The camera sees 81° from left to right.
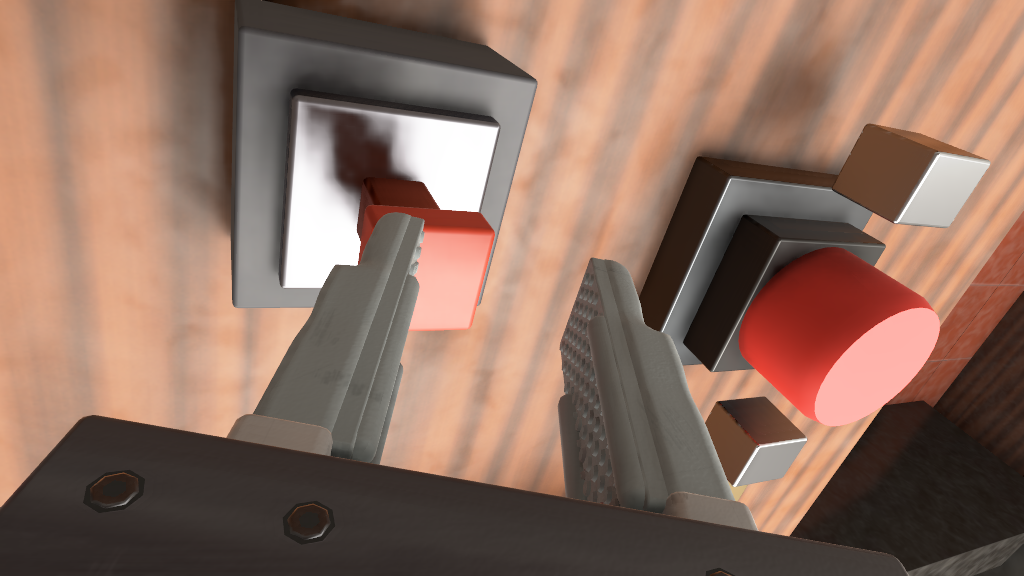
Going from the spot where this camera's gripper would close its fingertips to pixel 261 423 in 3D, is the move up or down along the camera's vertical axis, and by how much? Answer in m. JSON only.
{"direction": "down", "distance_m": 0.018}

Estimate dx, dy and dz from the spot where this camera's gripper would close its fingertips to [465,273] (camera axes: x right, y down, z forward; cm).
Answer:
(-1.0, -0.3, 2.4)

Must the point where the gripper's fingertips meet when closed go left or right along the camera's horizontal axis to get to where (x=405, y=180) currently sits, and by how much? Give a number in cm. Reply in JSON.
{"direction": "left", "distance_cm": 3.3}

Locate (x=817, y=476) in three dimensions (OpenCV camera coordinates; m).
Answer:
(0.326, 0.201, 0.639)

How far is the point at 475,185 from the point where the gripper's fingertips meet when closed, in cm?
7.6

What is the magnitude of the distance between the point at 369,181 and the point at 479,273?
0.05 metres

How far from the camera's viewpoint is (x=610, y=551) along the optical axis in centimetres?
6.3

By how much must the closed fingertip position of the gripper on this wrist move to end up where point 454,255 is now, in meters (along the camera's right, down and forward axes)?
(-0.013, -0.009, 0.019)

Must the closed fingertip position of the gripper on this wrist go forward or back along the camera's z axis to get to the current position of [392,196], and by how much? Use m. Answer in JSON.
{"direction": "forward", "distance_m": 0.040}

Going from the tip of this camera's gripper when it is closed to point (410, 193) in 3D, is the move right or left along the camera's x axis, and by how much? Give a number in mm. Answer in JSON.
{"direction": "left", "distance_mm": 30}

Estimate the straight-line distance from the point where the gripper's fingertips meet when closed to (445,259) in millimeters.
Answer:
25

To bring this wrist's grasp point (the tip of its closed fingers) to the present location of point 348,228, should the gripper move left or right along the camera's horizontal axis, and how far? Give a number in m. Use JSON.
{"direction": "left", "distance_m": 0.053}

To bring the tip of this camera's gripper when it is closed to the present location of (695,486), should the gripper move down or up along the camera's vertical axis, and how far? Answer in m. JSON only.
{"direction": "down", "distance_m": 0.030}

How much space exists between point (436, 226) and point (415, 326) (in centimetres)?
3.3

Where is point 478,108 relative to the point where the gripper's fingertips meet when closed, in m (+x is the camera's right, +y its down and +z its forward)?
(-0.008, -0.063, 0.061)

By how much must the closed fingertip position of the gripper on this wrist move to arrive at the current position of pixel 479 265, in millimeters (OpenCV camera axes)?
(-6, -6, 24)

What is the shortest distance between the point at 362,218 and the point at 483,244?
0.172 ft

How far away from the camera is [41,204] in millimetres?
229

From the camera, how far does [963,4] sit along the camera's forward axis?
349 mm

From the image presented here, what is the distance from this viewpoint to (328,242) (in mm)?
210
